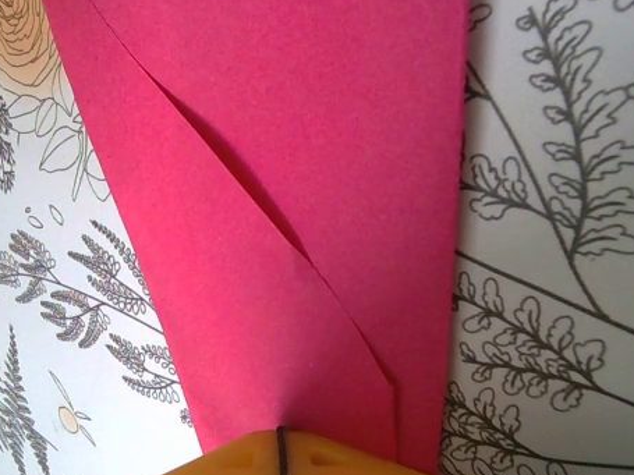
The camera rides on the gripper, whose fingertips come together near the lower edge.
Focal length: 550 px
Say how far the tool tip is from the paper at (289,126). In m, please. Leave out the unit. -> 0.056
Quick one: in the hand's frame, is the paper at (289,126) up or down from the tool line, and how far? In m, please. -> up 0.056
